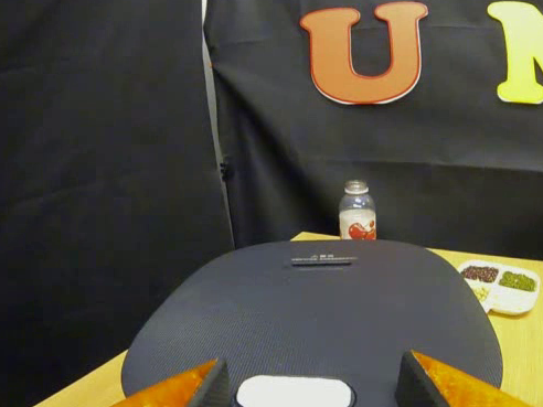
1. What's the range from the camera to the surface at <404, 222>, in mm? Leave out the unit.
714
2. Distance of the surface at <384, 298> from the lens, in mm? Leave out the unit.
218
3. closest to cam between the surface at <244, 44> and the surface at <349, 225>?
surface at <349, 225>
